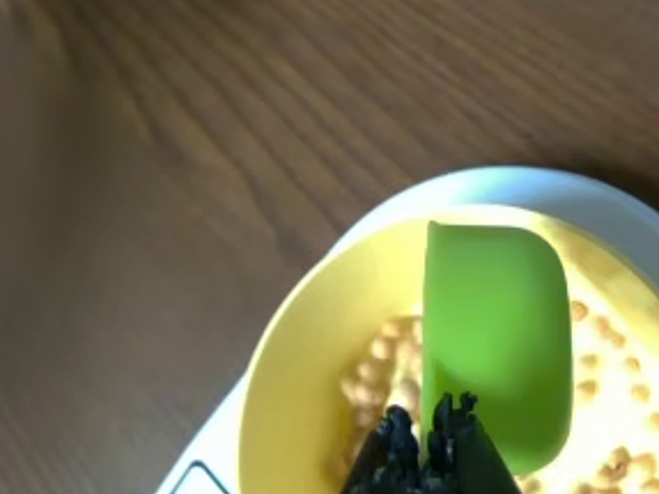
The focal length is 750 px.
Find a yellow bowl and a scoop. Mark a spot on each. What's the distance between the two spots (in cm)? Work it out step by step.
Yellow bowl: pixel (357, 290), depth ≈ 20.8 cm
Scoop: pixel (494, 288), depth ≈ 11.3 cm
Offset across the image ≈ 2.9 cm
Depth offset = 20.8 - 11.3 = 9.5 cm
Straight-line distance = √(offset across the image² + depth offset²) = √(2.9² + 9.5²) = 9.9 cm
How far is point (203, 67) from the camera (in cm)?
34.0
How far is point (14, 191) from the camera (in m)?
0.363
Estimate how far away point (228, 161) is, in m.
0.322
